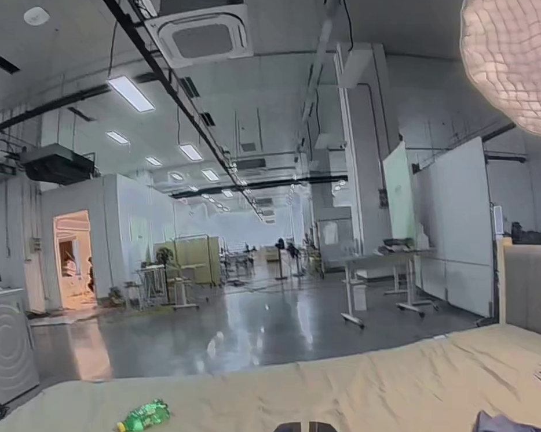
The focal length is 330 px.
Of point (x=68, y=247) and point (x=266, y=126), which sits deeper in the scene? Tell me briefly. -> My answer is point (x=266, y=126).
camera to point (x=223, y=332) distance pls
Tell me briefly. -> 3.77 m from the camera.
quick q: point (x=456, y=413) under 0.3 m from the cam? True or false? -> false
